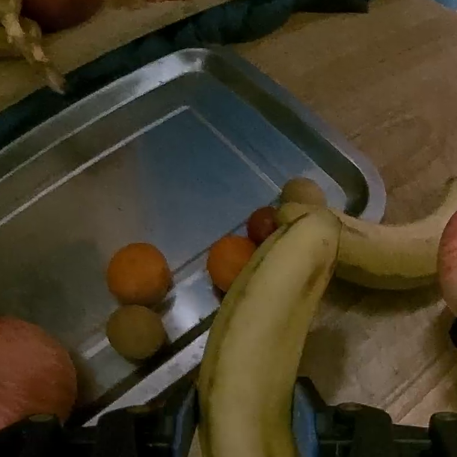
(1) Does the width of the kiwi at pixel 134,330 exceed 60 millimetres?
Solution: no
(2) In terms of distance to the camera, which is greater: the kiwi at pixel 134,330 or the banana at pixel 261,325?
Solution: the kiwi
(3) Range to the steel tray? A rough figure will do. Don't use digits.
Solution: two hundred seventy-two millimetres
